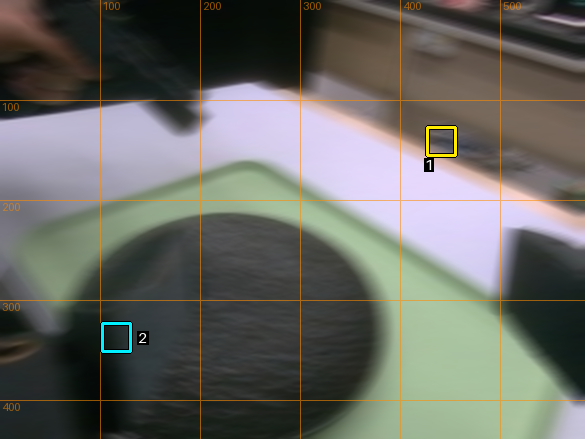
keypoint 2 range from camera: 6cm
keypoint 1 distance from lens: 95cm
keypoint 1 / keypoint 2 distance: 100cm
